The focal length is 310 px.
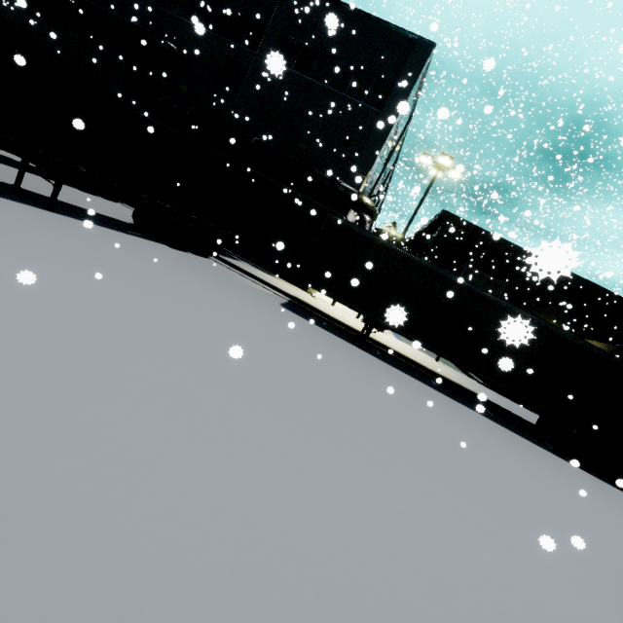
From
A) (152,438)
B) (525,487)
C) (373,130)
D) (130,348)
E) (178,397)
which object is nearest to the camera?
(152,438)

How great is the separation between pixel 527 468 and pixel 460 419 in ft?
6.31

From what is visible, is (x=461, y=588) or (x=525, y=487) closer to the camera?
(x=461, y=588)

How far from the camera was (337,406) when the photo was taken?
18.8 ft

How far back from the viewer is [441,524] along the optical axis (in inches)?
153

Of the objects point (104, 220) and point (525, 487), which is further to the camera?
point (104, 220)

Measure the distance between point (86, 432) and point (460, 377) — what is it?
57.8ft

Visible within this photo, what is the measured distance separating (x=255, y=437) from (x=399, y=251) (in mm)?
9398

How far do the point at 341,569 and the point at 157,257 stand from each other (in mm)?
9544

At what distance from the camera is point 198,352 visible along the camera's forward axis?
16.4 feet

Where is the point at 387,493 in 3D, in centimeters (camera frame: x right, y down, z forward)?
(97, 230, 394)

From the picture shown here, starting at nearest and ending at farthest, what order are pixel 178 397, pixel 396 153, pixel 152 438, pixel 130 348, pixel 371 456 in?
pixel 152 438 < pixel 178 397 < pixel 130 348 < pixel 371 456 < pixel 396 153

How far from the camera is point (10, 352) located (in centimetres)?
304

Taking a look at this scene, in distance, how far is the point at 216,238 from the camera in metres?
15.1

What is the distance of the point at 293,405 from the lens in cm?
491

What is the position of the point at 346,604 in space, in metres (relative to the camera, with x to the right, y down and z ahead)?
(0.26, 2.21, 2.34)

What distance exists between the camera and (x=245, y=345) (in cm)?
636

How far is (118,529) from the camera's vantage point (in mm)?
2057

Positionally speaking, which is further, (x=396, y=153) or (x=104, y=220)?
(x=396, y=153)

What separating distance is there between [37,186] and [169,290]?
817 centimetres

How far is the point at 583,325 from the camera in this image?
25844mm

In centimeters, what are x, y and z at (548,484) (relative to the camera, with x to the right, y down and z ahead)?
(582, 424, 764)

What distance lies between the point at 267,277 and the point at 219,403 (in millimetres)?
12413
